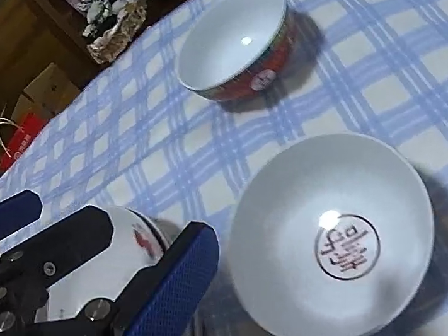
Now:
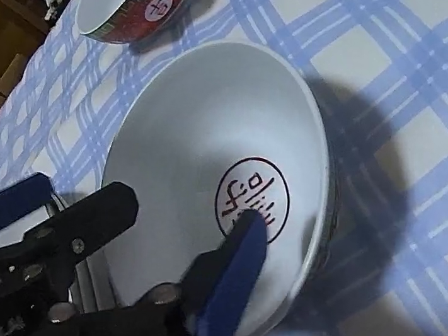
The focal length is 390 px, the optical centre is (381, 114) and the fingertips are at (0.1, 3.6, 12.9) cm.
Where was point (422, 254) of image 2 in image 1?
out of view
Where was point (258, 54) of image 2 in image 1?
[375, 145]
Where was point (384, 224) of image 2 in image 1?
[447, 267]
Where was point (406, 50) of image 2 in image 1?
out of view
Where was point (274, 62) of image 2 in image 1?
[388, 152]
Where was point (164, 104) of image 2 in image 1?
[289, 168]
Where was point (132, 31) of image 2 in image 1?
[235, 94]
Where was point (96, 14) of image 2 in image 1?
[201, 74]
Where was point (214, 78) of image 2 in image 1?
[335, 157]
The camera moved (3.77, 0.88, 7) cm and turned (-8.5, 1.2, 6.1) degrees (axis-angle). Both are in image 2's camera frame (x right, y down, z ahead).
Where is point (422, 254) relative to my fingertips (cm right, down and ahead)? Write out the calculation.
Match in image 1: out of view, so can't triangulate
Estimated depth: about 13.1 cm
Right of the camera: about 1.4 cm
Down from the camera: about 5.0 cm
Offset = (right, down, depth) - fingertips = (1.4, 5.0, 13.1) - (0.1, 3.6, 12.9) = (1.3, 1.4, 0.2) cm
Would closing now pinch that exact spot? maybe
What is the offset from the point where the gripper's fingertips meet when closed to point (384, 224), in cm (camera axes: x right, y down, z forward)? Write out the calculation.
Match in image 1: (447, 267)
Lens distortion: too large to triangulate
Estimated depth: about 13.9 cm
Right of the camera: about 0.1 cm
Down from the camera: about 4.1 cm
Offset = (right, down, depth) - fingertips = (0.1, 4.1, 13.9) - (0.1, 3.6, 12.9) = (0.0, 0.5, 1.0) cm
Would closing now pinch that exact spot? maybe
